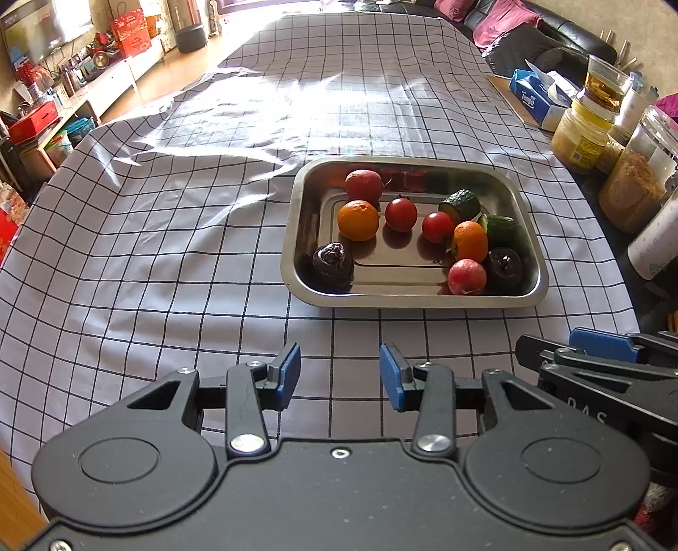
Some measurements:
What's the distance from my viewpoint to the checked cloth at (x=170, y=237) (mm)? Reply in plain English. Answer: In this image, the depth of the checked cloth at (x=170, y=237) is roughly 331 millimeters.
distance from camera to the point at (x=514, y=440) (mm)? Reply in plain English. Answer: In camera coordinates, the point at (x=514, y=440) has a depth of 55 millimeters.
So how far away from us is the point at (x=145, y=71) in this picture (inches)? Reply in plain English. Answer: The distance from the camera to the point at (x=145, y=71) is 100.4 inches.
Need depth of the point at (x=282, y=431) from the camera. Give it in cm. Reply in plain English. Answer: Relative to the camera, the point at (x=282, y=431) sits at a depth of 23.0 centimeters.
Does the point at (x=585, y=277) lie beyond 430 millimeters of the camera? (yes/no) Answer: No.
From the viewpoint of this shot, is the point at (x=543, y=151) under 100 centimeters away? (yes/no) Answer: Yes.
